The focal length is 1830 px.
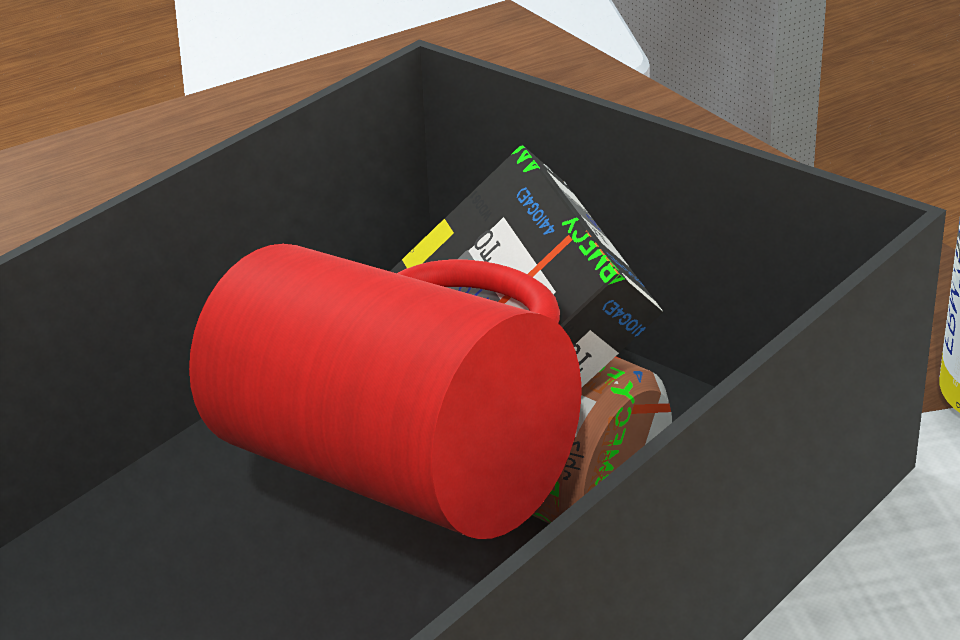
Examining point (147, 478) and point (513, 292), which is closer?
point (513, 292)

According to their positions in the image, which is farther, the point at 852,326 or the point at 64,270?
the point at 64,270

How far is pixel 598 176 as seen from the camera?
0.778 meters

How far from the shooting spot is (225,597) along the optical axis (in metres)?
0.686

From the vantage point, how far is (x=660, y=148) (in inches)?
29.45

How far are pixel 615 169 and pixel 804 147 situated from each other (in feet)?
5.502

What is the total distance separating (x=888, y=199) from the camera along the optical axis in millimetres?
685

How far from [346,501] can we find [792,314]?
0.641 ft

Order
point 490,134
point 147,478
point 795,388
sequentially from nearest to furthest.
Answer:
1. point 795,388
2. point 147,478
3. point 490,134

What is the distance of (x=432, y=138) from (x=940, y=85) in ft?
6.587

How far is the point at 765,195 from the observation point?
723 millimetres

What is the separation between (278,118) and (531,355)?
0.228m

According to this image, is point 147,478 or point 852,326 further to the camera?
point 147,478

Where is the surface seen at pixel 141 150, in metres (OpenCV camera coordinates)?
(-0.185, -0.093, 1.001)

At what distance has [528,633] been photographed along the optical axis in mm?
534

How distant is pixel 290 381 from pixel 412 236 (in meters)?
0.278

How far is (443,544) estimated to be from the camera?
707mm

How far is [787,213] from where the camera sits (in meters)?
0.720

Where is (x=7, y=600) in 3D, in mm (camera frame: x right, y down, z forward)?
(-178, 106, 689)

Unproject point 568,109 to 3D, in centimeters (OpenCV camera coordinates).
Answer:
(3.7, -8.9, 77.2)

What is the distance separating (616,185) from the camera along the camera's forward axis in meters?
0.774

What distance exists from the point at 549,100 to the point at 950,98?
2009mm

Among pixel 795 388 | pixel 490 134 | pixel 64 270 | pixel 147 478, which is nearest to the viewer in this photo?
pixel 795 388
